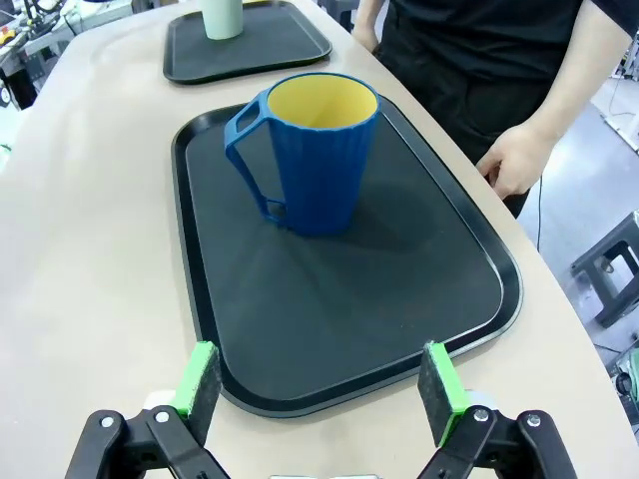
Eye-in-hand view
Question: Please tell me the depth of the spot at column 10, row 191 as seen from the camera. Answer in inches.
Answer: Depth: 13.6 in.

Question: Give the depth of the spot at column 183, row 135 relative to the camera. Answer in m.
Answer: Approximately 0.376 m.

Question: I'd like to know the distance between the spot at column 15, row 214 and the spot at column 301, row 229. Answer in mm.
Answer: It comes to 356 mm.

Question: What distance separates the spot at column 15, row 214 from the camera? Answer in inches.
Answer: 12.8 in from the camera.

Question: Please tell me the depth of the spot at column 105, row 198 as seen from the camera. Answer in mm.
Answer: 337 mm.

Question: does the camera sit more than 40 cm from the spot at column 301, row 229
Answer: no

